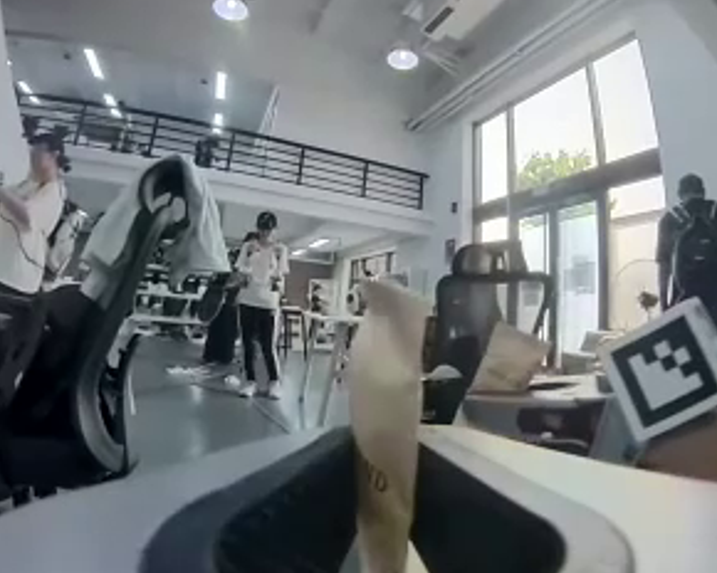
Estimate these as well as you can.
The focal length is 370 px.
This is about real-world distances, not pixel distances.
Input: Estimate the distance that separates the spot at [129, 139] and the spot at [470, 314].
Output: 616 cm
Input: Kindly provide the distance between the spot at [532, 18] and the spot at [45, 45].
Output: 834 cm
Input: Which is further into the scene, the spot at [354, 119] or the spot at [532, 18]?
Output: the spot at [354, 119]
